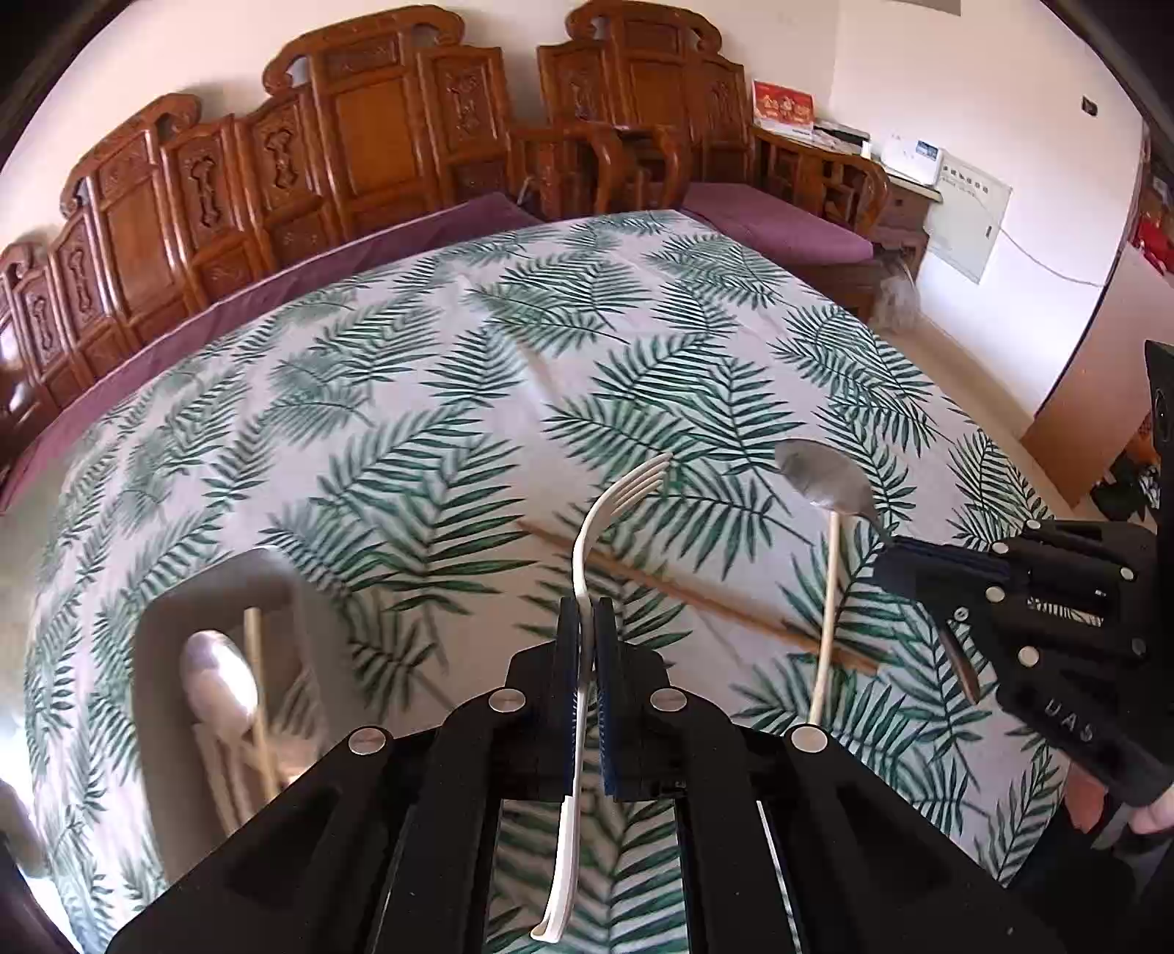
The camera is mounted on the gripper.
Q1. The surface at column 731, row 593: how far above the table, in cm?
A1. 0.0cm

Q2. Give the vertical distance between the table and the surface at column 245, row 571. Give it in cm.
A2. 4.7cm

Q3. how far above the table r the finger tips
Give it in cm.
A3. 7.9cm

